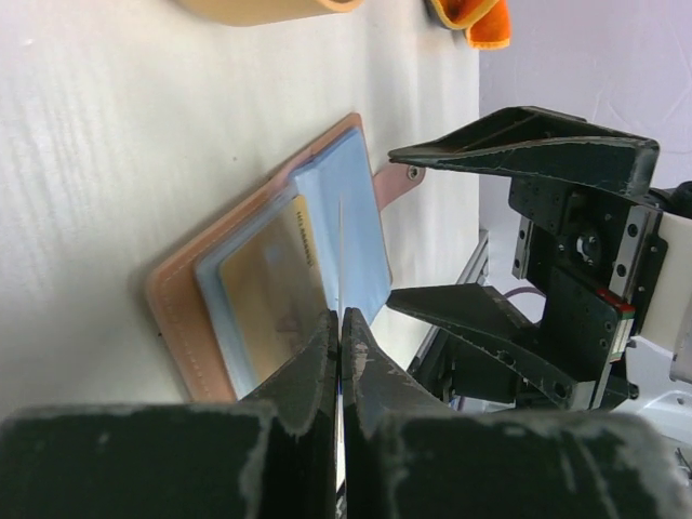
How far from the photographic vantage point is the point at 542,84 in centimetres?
61.0

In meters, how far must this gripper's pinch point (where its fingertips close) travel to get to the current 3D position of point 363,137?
0.12

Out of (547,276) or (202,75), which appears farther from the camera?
(547,276)

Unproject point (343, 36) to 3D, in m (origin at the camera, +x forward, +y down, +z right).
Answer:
(0.223, -0.107, -0.001)

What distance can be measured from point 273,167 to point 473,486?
0.16 metres

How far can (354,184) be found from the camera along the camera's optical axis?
22.4 centimetres

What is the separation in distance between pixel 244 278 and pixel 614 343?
0.571 feet

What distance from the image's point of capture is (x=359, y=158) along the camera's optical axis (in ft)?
0.75

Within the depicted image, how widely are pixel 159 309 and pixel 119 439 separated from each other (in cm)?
9.8

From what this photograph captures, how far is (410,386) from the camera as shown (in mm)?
86

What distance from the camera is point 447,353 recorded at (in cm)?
42.3

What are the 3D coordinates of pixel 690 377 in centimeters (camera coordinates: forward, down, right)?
(16.6, 4.2, 12.4)

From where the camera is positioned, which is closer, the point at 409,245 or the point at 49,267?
the point at 49,267

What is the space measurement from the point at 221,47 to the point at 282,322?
94 millimetres

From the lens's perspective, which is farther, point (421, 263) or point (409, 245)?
point (421, 263)

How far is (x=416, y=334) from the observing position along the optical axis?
1.225 ft

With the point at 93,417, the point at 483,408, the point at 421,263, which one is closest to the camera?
the point at 93,417

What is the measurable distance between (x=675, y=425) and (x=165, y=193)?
419 mm

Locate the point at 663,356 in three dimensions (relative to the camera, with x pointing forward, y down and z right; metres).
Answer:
(0.377, 0.079, 0.259)

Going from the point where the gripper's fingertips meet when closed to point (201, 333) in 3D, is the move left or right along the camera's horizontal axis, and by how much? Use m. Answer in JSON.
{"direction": "left", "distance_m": 0.041}

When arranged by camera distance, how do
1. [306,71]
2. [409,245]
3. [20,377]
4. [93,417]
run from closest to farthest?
[93,417] → [20,377] → [306,71] → [409,245]

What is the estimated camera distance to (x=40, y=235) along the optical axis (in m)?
0.10

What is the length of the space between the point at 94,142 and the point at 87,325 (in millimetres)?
43

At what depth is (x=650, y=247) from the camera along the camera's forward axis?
20.5 centimetres

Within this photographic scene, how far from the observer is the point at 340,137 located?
0.21m

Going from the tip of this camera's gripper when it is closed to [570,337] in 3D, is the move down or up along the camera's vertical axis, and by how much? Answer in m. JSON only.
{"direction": "down", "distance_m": 0.022}

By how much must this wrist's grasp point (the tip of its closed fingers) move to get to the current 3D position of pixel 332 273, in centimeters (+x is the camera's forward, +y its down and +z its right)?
(5.8, -1.3, -0.4)
